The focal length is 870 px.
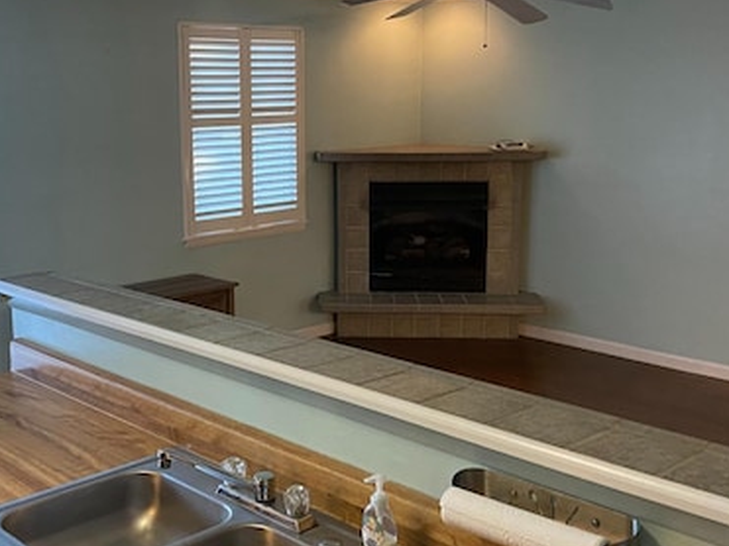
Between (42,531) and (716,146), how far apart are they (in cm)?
471

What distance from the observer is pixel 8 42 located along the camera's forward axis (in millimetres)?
4222

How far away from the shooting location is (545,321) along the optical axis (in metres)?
6.35

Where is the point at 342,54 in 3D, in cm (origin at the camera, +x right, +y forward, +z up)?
(-16, 613, 157)

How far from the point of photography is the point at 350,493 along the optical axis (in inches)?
71.2

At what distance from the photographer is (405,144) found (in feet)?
22.0

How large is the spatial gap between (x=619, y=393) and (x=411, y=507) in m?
3.79

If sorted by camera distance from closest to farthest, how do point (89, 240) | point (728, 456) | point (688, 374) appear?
point (728, 456) → point (89, 240) → point (688, 374)

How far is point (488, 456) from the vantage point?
1624 millimetres

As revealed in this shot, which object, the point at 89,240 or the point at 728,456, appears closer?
the point at 728,456

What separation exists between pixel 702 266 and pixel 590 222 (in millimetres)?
794

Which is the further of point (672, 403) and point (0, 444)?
point (672, 403)

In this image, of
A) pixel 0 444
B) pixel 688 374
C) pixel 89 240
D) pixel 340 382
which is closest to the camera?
pixel 340 382

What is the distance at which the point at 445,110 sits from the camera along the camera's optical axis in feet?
21.9

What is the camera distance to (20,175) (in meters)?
4.37

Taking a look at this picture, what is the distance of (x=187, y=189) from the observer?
5230 millimetres

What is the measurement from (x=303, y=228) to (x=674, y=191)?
2.44m

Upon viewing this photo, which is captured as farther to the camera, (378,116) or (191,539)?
(378,116)

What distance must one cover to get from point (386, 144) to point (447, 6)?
1.12m

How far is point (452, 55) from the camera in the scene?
6.55 metres

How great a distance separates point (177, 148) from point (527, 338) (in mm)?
2880

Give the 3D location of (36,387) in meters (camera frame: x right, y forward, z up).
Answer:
(-0.99, 2.57, -0.35)

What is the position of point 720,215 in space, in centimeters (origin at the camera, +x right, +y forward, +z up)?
(215, 544, 36)
